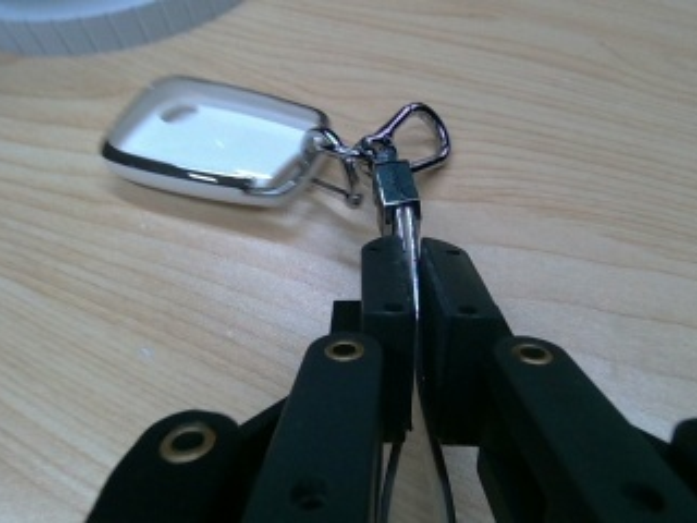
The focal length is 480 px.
Determine the length of the key fob. (Unit: cm) Answer in a sentence.
The real-world length of the key fob comes to approximately 7 cm.
